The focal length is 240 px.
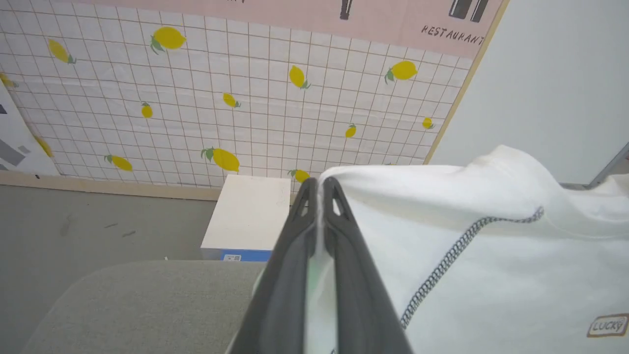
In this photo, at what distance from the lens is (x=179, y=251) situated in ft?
2.373

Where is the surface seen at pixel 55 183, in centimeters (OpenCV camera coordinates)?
(-88.9, 5.5, 77.6)

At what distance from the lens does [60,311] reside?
0.279m

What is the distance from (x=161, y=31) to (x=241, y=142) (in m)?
0.331

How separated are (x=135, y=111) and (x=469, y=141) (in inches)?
40.71

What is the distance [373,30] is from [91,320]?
72.0 cm

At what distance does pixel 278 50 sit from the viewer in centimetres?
57.6

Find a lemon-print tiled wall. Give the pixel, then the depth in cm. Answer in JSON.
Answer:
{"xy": [221, 99], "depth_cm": 64.0}

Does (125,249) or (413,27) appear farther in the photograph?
(125,249)

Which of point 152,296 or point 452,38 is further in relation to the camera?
point 452,38

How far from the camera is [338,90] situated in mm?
647

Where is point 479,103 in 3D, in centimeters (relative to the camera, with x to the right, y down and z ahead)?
(52.3, -20.5, 74.4)

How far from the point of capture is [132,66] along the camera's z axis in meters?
0.570

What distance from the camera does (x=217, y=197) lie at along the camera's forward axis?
2.848ft

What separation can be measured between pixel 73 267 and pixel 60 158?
34.4 centimetres

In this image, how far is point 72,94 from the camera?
59.9 centimetres

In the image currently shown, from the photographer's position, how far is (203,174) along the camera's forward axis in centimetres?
79.5

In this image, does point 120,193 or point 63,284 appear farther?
point 120,193

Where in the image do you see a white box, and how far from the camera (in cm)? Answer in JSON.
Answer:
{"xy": [248, 219], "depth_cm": 68.9}
